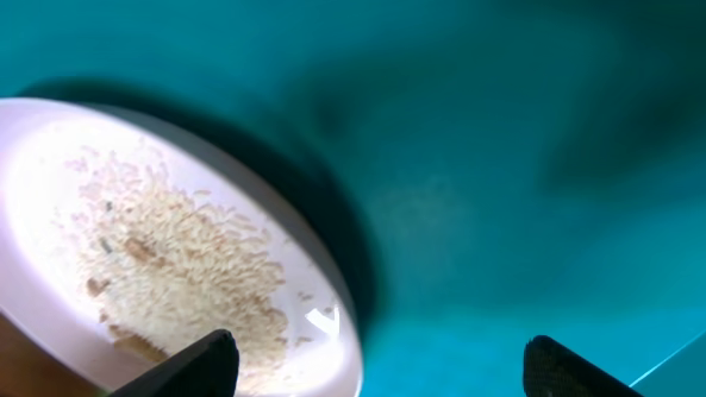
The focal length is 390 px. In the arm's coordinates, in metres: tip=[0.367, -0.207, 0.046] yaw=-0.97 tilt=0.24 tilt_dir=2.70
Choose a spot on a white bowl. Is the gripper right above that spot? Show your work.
White bowl: at (49, 128)
Going straight down, the gripper lands at: (409, 237)
Error right in the image ≈ -0.119 m
Error up in the image ≈ 0.035 m
Image right, in the arm's axes = (cos(yaw), sin(yaw)) = (cos(-0.97), sin(-0.97)) = (0.565, -0.825)
Image up, in the arm's axes = (-sin(yaw), cos(yaw)) = (0.825, 0.565)
Move = error right · image right + error up · image up = -0.119 · (0.565, -0.825) + 0.035 · (0.825, 0.565) = (-0.038, 0.118) m
Goal = tip + move = (0.367, -0.207) + (-0.038, 0.118) = (0.329, -0.089) m
Distance to move = √((-0.038)² + 0.118²) = 0.124 m
Lined up (within 0.02 m)? 0.124 ≥ 0.02, so no
